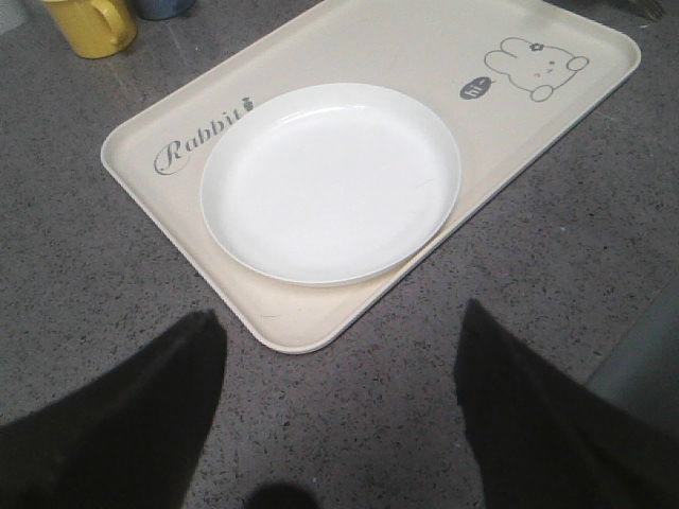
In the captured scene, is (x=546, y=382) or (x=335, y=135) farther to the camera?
(x=335, y=135)

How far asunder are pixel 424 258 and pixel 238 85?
9.50 inches

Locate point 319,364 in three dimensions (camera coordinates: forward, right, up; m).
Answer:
(0.307, -0.012, -0.079)

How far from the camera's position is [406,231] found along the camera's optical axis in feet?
1.13

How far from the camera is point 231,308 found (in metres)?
0.32

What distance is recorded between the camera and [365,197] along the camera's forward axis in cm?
36.8

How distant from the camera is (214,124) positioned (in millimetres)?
437

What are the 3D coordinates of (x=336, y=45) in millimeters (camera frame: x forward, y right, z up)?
(481, -3, 171)

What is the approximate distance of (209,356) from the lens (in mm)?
107

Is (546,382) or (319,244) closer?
(546,382)

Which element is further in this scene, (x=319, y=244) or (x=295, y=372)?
(x=319, y=244)

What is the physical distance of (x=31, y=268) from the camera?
374 mm

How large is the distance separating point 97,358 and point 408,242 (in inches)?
8.24

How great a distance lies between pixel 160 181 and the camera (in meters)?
0.41

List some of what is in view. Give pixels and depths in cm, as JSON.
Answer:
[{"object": "plate", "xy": [331, 180], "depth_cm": 38.1}]

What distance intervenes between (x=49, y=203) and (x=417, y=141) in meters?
0.29

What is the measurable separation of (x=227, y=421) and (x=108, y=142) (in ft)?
0.82

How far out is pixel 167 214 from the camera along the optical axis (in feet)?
1.26
